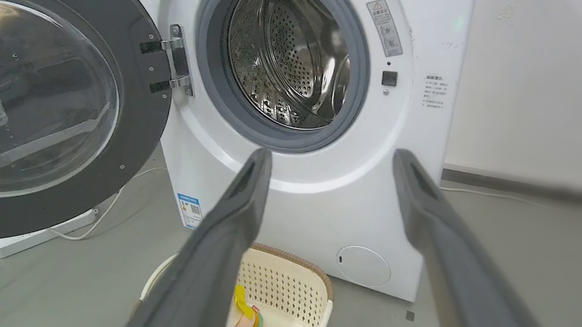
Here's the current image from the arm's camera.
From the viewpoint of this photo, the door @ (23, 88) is 18 inches away.
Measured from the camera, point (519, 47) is 29 inches away.
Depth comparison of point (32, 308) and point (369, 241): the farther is point (32, 308).
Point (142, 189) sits 44 inches from the camera.
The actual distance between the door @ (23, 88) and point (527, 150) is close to 46 inches.
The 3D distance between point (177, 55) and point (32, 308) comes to 25 inches.
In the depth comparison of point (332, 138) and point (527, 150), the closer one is point (332, 138).
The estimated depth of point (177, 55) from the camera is 24 inches.
